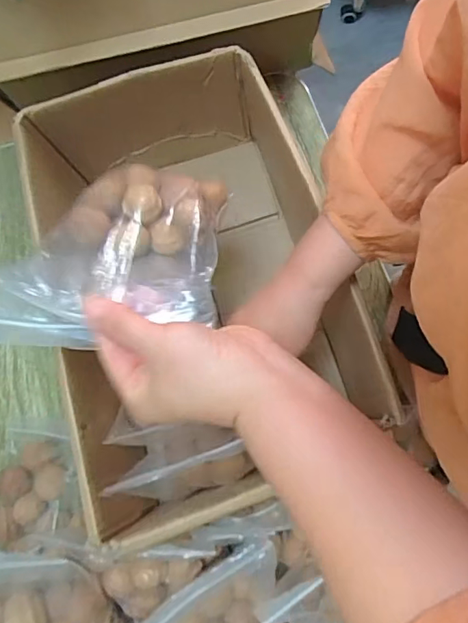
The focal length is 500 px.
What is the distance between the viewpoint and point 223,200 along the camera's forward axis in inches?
17.66

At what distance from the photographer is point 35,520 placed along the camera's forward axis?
0.588 m

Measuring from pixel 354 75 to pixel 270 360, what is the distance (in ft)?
4.795

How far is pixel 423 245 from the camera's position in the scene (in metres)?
0.270

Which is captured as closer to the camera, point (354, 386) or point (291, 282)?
point (291, 282)

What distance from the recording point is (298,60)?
67.4cm

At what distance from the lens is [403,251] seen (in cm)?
36.7

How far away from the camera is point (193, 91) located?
537mm

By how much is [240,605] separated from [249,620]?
14 millimetres

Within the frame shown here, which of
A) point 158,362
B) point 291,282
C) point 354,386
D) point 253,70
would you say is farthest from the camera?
point 354,386

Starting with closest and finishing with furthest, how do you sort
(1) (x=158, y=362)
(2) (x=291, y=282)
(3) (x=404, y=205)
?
(1) (x=158, y=362)
(3) (x=404, y=205)
(2) (x=291, y=282)

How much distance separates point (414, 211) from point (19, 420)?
1.587 ft

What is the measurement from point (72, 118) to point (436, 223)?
41.2cm

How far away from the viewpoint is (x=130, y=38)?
491mm

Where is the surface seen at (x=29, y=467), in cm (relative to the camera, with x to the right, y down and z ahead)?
(-20.0, 14.6, 58.5)

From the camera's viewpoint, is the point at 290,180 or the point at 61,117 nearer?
the point at 61,117

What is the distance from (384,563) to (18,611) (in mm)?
376

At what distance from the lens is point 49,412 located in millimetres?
612

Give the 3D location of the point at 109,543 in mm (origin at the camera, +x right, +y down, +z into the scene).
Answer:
(-83, 156, 414)

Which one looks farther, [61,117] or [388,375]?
[61,117]

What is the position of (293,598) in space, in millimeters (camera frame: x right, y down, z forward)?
(50, 206, 423)

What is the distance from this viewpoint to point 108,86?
1.606 ft
